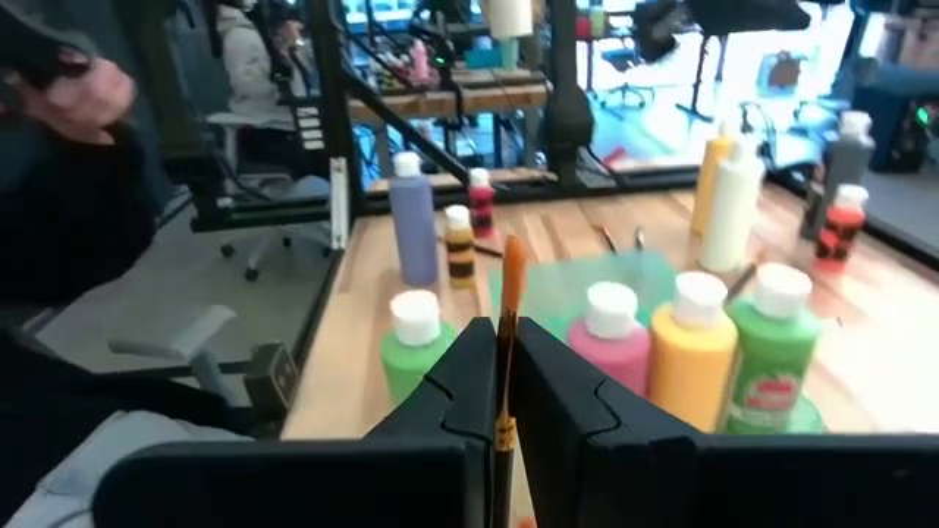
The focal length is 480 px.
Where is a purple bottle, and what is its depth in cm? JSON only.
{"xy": [408, 189], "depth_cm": 54.8}
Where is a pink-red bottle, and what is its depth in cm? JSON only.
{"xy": [480, 188], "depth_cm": 68.2}
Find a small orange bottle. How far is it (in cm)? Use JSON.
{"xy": [845, 214], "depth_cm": 54.1}
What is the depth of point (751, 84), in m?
4.721
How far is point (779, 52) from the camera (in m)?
4.526
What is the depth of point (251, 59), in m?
1.901
